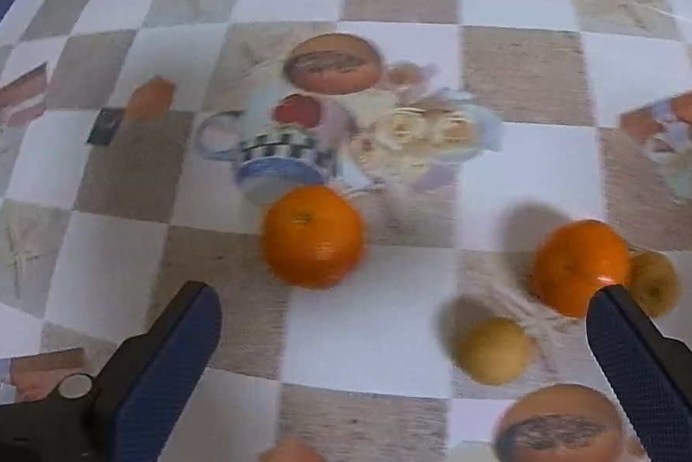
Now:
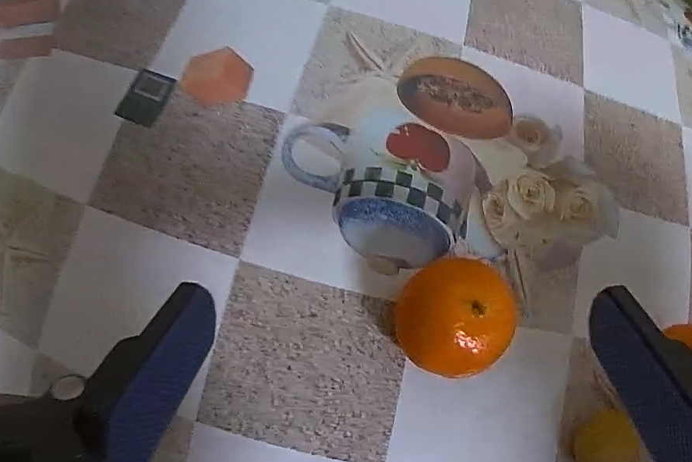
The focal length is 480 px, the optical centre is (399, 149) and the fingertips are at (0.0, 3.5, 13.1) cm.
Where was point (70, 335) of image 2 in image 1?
[64, 304]
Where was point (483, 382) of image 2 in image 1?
[366, 300]
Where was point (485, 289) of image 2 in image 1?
[315, 204]
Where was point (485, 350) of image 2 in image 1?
[333, 257]
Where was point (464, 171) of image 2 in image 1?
[336, 121]
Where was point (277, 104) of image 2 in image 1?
[191, 107]
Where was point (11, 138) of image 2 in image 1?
[22, 179]
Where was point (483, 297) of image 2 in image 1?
[313, 211]
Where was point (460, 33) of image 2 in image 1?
[336, 12]
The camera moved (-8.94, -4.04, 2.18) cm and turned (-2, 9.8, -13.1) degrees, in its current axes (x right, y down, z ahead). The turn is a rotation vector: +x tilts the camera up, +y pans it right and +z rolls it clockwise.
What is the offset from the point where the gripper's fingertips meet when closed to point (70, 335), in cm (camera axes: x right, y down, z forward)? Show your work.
Match in image 1: (64, 304)
Lens distortion: too large to triangulate
Estimated depth: about 13.4 cm
Right of the camera: about -11.9 cm
Down from the camera: about 6.8 cm
From the fingertips = (right, down, depth) - fingertips = (-11.9, 6.8, 13.4) - (0.0, 3.5, 13.1) = (-11.9, 3.3, 0.3) cm
Is that point where the fingertips would close? no
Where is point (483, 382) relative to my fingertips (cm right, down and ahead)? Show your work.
Match in image 1: (366, 300)
Lens distortion: large, but it has little effect on this depth
Without the rotation = (366, 300) rotated by (2, -9.8, 13.1) degrees = (250, 265)
Shift in x = 250 - 483 = -233 px
Pixels from centre = 250 - 399 = -149 px
Depth = (focal length * move right - pixels from centre * move ahead) / shift = (480 * (-8.94) - (-149) * 2.18) / (-233) = (-4291.2 - (-324.82)) / (-233) = -3966.38 / (-233) = 17.0 cm
Right of the camera: about 3.3 cm
Down from the camera: about 9.1 cm
From the fingertips = (right, down, depth) - fingertips = (3.3, 9.1, 17.0) - (0.0, 3.5, 13.1) = (3.3, 5.6, 3.9) cm
Is that point where the fingertips would close? no
